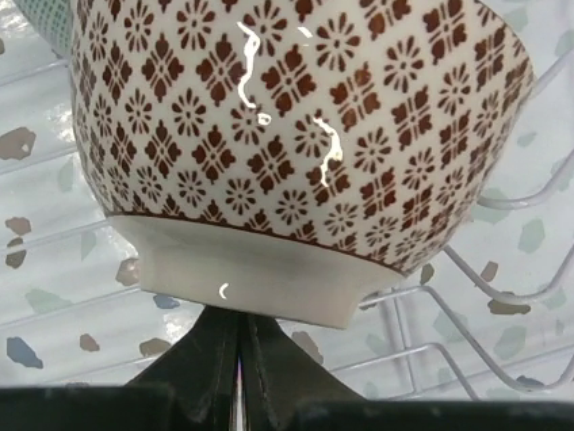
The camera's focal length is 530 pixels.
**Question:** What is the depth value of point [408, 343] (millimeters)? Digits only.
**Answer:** 252

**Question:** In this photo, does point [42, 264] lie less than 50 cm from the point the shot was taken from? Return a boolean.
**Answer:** True

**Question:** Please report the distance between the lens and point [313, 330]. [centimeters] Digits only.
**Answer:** 24.5

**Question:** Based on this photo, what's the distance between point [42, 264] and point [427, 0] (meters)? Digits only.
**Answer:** 0.190

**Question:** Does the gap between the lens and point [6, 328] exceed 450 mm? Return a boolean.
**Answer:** False

